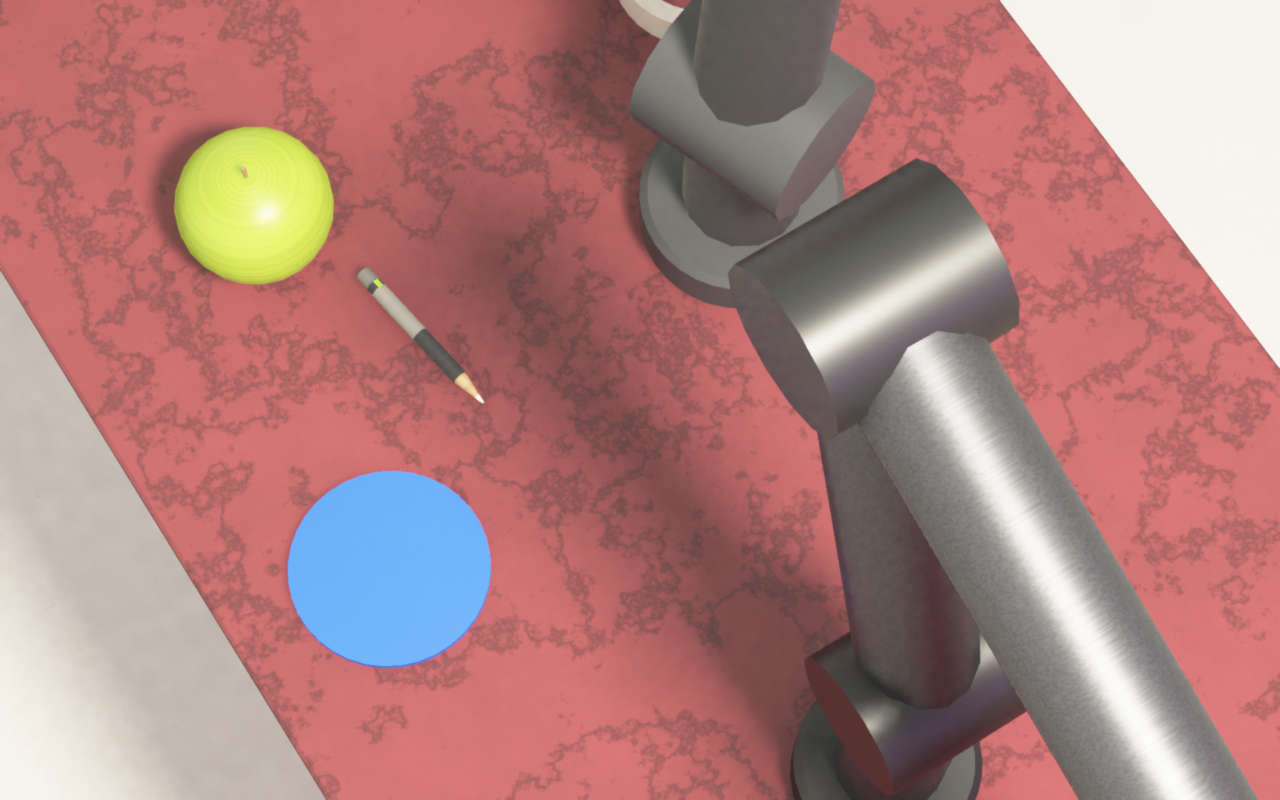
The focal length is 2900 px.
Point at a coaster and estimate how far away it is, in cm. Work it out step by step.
Pixel: (389, 569)
Endpoints: (288, 569), (490, 569)
Size in the image = 490 - 288 = 202 px
True size ≈ 10.3 cm
Depth = focal length · true size / size in the image = 2900 · 10.3 / 202 = 147.9 cm
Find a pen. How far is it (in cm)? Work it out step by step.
Pixel: (416, 330)
Endpoints: (360, 270), (482, 402)
Size in the image = √((482 - 360)² + (402 - 270)²) = 180 px
True size ≈ 9.7 cm
Depth = focal length · true size / size in the image = 2900 · 9.7 / 180 = 156.3 cm
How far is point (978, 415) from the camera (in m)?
1.00
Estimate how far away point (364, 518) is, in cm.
149.0
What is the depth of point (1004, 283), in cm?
100.4
